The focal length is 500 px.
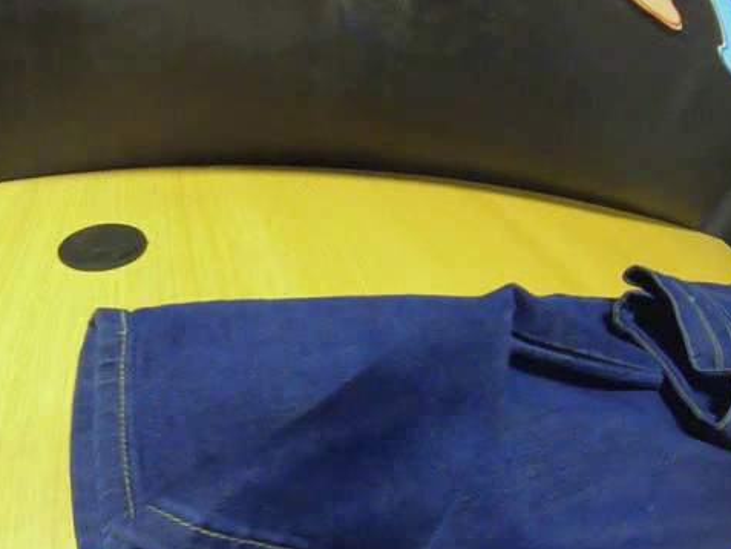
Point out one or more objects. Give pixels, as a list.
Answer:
- waist [725, 356]
- blue jeans [396, 454]

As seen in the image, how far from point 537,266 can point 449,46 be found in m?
0.214

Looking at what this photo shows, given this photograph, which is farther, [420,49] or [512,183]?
[512,183]

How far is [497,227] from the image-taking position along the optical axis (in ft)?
1.387

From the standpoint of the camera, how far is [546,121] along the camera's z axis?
0.465m

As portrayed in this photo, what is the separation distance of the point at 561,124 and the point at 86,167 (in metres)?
0.454

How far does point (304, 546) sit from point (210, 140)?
341 millimetres

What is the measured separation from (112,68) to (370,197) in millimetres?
224

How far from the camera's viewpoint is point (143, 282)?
242mm

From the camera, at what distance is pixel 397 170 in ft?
1.503

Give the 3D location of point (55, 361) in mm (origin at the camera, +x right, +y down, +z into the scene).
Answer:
(-133, 39, 178)

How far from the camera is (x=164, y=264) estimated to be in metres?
0.260

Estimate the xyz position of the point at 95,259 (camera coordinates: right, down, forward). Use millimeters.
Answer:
(-150, -15, 249)

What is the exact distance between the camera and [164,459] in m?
0.130

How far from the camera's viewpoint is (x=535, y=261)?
0.390m

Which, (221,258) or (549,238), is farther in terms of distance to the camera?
(549,238)

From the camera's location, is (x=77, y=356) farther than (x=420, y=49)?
No

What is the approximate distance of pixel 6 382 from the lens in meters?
0.160
